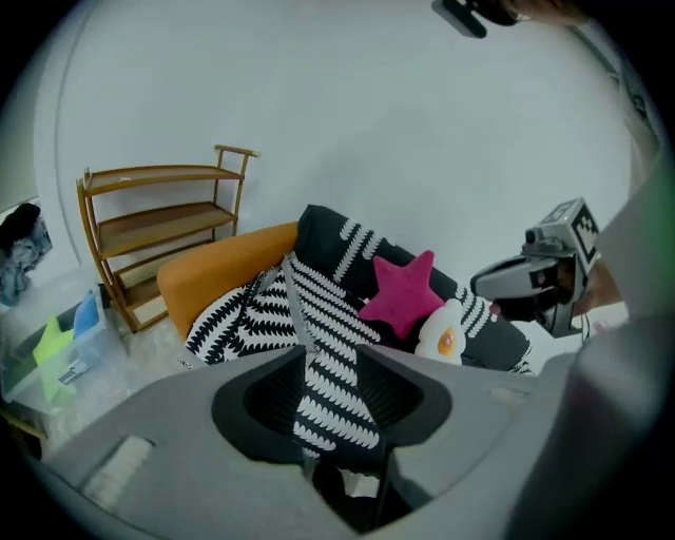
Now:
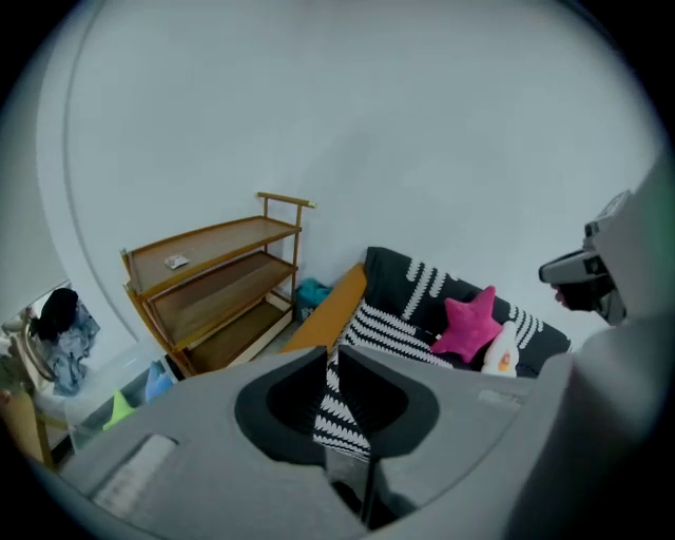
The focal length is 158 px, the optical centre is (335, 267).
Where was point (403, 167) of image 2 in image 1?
[351, 128]
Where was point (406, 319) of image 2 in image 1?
[337, 280]
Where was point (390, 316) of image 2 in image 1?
[320, 275]
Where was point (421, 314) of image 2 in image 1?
[351, 276]
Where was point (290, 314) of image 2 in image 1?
hidden
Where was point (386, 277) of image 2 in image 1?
[318, 232]
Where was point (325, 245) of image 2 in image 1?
[271, 201]
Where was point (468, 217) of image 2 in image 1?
[411, 181]
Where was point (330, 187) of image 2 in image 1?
[283, 144]
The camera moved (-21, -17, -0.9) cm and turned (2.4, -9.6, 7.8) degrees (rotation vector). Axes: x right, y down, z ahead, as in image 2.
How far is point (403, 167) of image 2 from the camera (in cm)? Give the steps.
Same point in image 1: (351, 128)
Lens distortion: too large to triangulate
Depth by eye: about 59.3 cm
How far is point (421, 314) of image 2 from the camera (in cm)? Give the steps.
Same point in image 1: (351, 276)
Lens distortion: too large to triangulate
Depth by eye: about 69.2 cm
